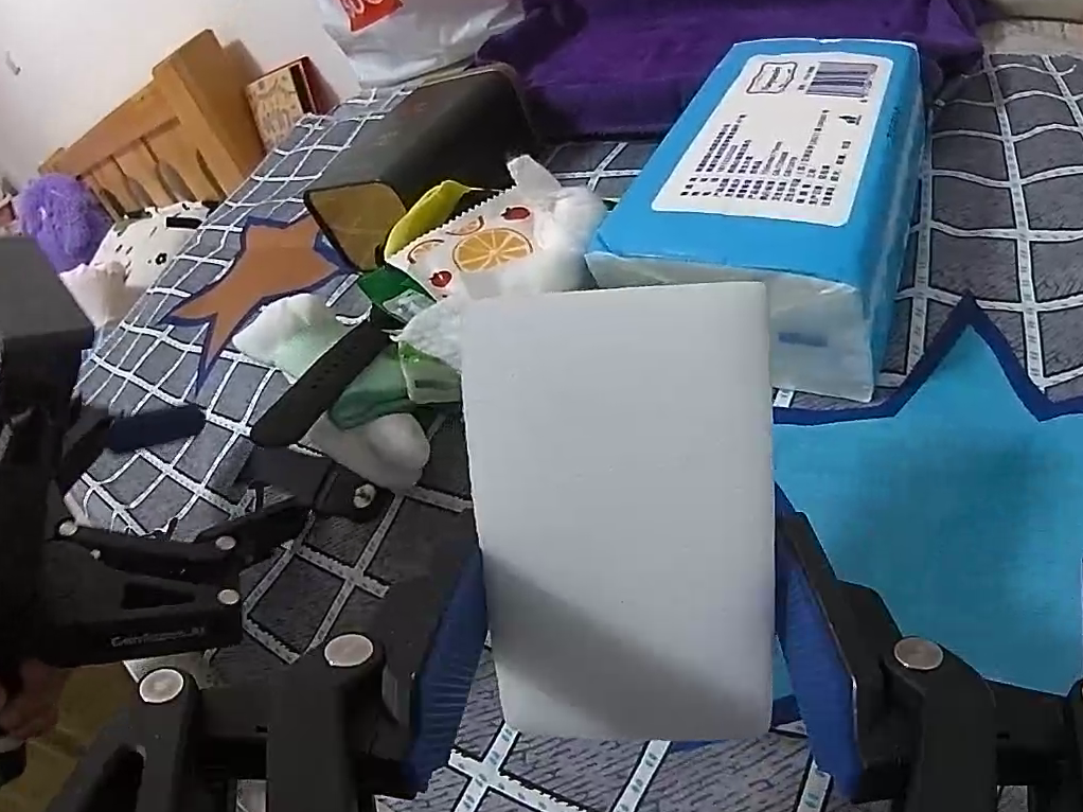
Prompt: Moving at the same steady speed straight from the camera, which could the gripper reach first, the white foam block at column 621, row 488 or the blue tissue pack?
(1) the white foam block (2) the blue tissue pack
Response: (1)

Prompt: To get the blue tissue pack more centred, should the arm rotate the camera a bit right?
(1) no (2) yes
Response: (2)

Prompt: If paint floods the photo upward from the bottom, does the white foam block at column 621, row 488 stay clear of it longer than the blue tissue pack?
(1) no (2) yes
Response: (1)

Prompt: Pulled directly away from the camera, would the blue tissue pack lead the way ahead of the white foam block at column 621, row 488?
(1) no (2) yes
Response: (2)

